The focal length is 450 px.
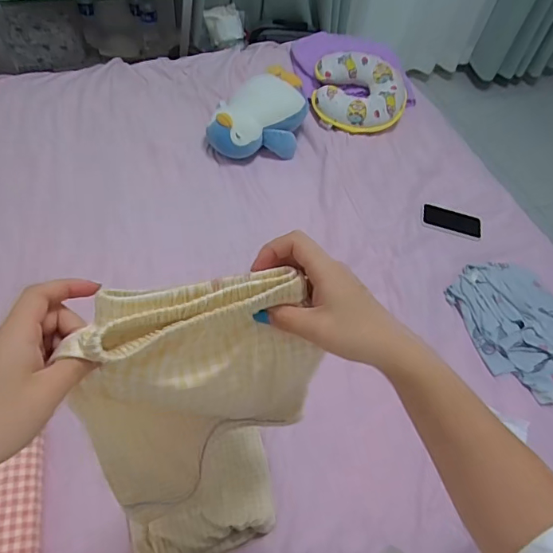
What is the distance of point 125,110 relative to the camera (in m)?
1.295

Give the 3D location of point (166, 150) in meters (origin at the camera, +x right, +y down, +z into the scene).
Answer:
(-0.293, -0.337, 1.211)

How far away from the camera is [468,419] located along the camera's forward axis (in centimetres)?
31.7

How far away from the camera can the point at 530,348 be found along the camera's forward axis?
93.0 centimetres

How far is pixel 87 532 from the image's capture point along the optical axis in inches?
26.68

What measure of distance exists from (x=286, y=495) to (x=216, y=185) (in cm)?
74.4

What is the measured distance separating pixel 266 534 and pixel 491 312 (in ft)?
2.101

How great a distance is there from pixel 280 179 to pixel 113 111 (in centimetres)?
53.0

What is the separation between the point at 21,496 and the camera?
686mm

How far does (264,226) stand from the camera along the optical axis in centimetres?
110.3

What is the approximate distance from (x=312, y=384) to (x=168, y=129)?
32.28 inches

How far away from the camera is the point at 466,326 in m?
0.975

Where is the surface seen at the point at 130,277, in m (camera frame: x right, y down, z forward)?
(-0.319, 0.003, 0.990)

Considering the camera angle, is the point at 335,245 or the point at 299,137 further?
the point at 299,137

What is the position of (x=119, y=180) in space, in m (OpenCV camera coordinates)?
(-0.394, -0.242, 1.141)

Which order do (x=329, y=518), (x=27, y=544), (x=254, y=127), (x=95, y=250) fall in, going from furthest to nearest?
(x=254, y=127), (x=95, y=250), (x=329, y=518), (x=27, y=544)

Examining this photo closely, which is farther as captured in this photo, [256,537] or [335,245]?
[335,245]

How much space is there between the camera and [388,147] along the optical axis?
4.246 feet

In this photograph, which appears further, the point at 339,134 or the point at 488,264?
the point at 339,134

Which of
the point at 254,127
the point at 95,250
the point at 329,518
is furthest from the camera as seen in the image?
the point at 254,127

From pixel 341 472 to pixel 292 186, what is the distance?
69.6cm

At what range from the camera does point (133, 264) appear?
1.008 metres

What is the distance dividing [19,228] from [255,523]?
2.682ft
